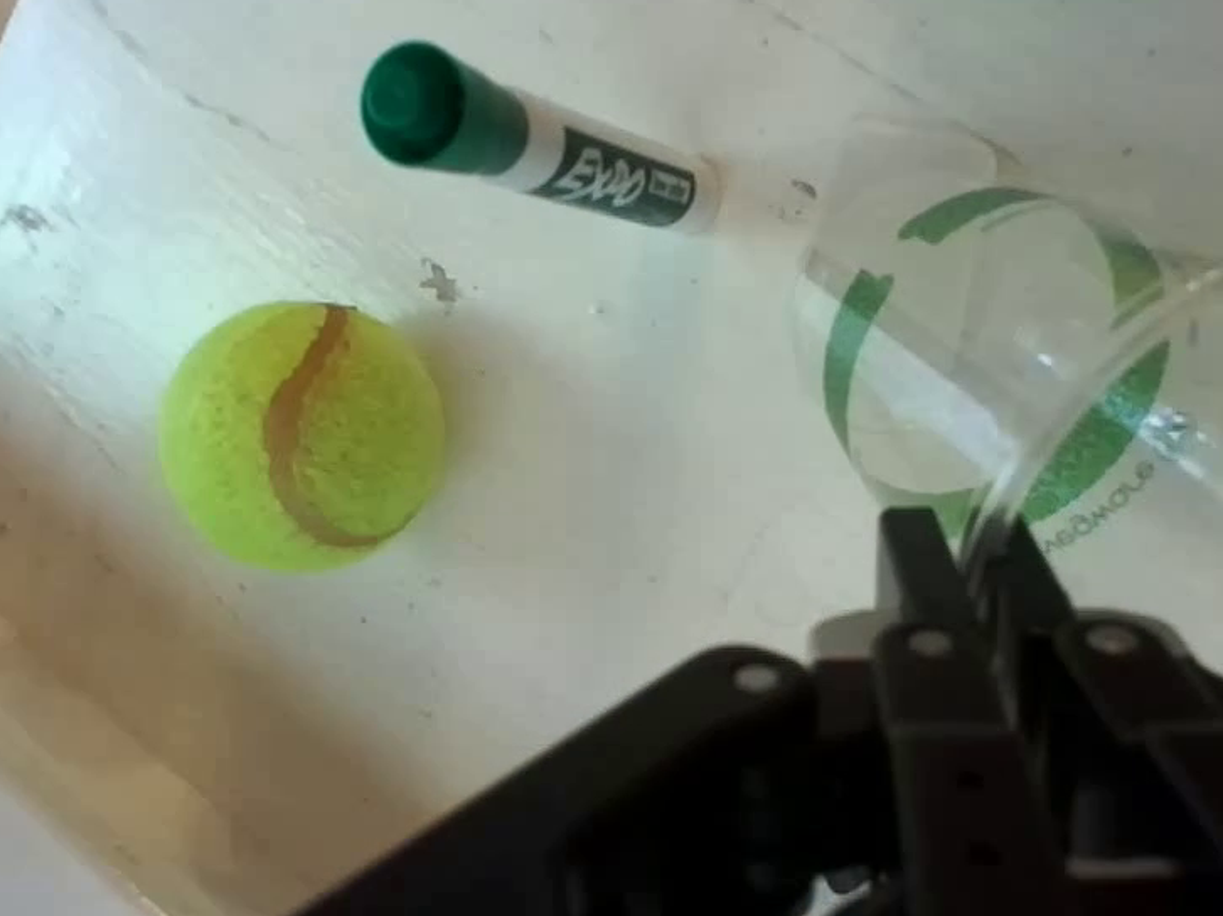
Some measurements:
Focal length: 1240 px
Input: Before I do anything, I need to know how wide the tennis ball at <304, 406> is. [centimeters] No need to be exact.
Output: 6 cm
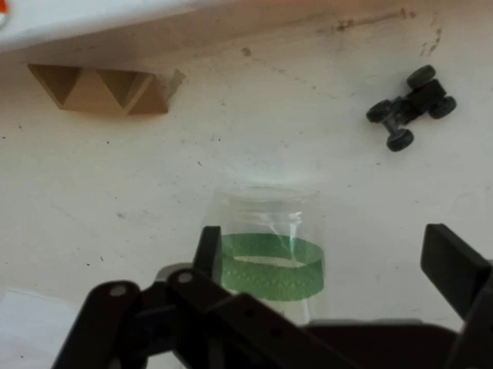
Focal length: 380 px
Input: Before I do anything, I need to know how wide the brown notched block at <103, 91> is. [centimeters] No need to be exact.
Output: 2 cm
